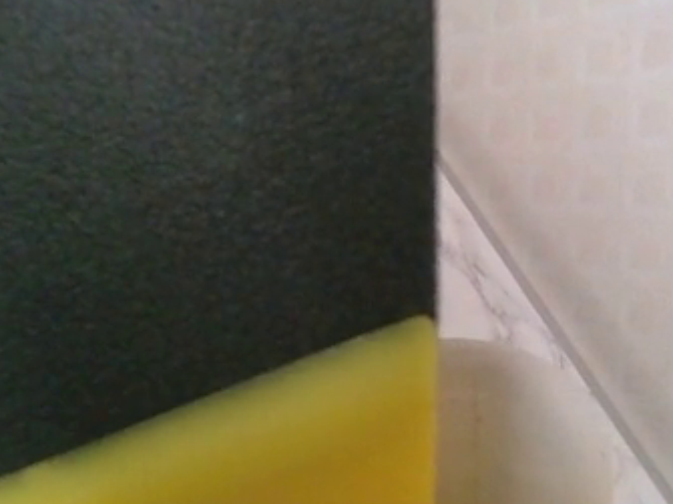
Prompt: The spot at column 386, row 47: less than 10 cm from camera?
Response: yes

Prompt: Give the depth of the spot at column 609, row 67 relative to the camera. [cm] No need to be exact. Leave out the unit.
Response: 56

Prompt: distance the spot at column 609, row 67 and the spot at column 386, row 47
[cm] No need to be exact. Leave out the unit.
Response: 56

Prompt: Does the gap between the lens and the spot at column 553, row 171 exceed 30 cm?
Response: yes

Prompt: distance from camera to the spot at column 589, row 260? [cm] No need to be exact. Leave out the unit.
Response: 60

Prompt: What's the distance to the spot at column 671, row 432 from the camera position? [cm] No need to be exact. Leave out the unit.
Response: 56

